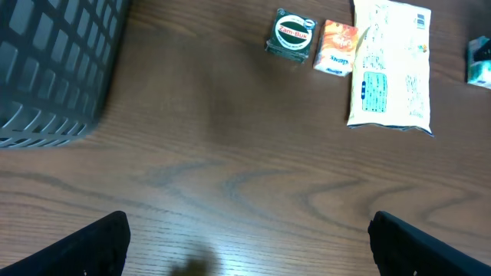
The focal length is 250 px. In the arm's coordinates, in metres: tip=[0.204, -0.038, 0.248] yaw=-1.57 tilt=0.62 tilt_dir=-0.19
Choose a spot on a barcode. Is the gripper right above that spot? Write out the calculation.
Barcode: pixel (420, 20)
Where the gripper would land: (221, 190)
Gap right in the picture ≈ 0.294 m
Gap up in the picture ≈ 0.258 m
Picture right, in the arm's axes = (cos(yaw), sin(yaw)) = (cos(-1.57), sin(-1.57)) = (0.001, -1.000)
Picture up, in the arm's axes = (-sin(yaw), cos(yaw)) = (1.000, 0.001)
Move = gap right × picture right + gap up × picture up = 0.294 × (0.001, -1.000) + 0.258 × (1.000, 0.001) = (0.258, -0.294) m
New position = tip + move = (0.204, -0.038) + (0.258, -0.294) = (0.462, -0.332) m
Length of the move = √(0.258² + (-0.294)²) = 0.391 m
Lined up (within 0.02 m)? 0.391 ≥ 0.02, so no
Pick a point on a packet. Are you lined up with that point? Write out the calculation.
Packet: pixel (391, 67)
Where the gripper would land: (221, 190)
Gap right in the picture ≈ 0.243 m
Gap up in the picture ≈ 0.179 m
Picture right, in the arm's axes = (cos(yaw), sin(yaw)) = (cos(-1.57), sin(-1.57)) = (0.001, -1.000)
Picture up, in the arm's axes = (-sin(yaw), cos(yaw)) = (1.000, 0.001)
Move = gap right × picture right + gap up × picture up = 0.243 × (0.001, -1.000) + 0.179 × (1.000, 0.001) = (0.179, -0.243) m
New position = tip + move = (0.204, -0.038) + (0.179, -0.243) = (0.383, -0.281) m
Length of the move = √(0.179² + (-0.243)²) = 0.302 m
Lined up (within 0.02 m)? 0.302 ≥ 0.02, so no
